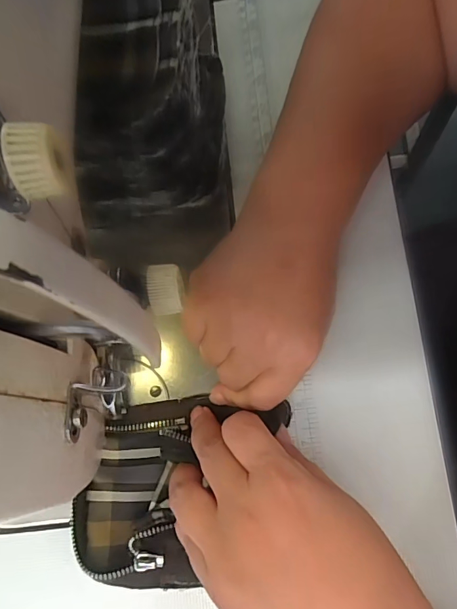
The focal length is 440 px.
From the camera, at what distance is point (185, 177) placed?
0.285 metres

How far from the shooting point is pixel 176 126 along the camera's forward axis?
0.248 meters

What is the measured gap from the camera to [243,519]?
193 mm

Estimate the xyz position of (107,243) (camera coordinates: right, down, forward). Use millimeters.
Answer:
(-87, -42, 336)

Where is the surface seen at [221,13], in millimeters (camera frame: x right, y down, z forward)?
(-2, -227, 375)

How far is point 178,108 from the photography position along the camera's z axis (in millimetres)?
241

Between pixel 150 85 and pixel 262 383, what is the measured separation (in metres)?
0.167

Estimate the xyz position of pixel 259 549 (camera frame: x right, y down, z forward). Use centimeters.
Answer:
(1.4, 11.0, 18.4)

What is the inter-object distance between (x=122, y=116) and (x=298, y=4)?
8.81 inches

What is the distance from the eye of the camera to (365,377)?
28.4 cm

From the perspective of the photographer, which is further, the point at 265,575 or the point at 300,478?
the point at 300,478

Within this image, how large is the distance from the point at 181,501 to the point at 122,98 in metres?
0.209

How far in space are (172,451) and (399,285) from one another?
7.52 inches

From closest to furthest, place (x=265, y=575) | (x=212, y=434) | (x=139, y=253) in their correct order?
1. (x=265, y=575)
2. (x=212, y=434)
3. (x=139, y=253)

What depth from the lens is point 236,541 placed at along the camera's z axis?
18.9 cm

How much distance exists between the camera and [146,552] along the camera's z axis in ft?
0.834

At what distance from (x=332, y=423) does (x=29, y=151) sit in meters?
0.238

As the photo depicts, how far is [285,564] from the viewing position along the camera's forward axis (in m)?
0.177

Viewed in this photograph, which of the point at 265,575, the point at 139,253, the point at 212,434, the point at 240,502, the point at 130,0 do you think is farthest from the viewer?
the point at 139,253

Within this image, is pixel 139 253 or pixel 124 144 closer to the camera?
pixel 124 144

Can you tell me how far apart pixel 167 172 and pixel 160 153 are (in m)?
0.016

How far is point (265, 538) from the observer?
18.5 centimetres

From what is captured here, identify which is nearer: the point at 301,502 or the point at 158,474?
the point at 301,502
